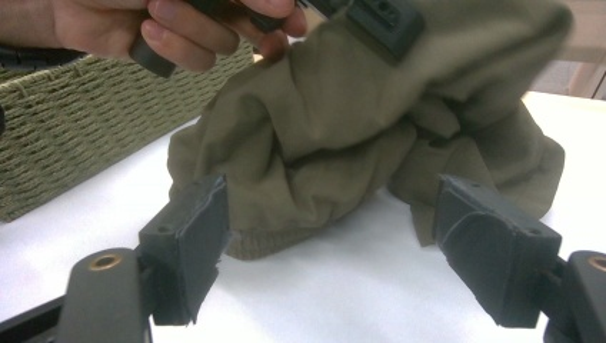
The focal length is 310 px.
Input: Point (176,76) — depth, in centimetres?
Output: 39.0 cm
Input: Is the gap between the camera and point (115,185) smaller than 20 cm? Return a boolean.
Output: False
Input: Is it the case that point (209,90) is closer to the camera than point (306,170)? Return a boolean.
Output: False
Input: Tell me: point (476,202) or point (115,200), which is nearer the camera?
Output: Point (476,202)
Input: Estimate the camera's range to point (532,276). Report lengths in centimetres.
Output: 6.7 cm
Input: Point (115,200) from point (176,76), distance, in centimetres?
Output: 17.0 cm
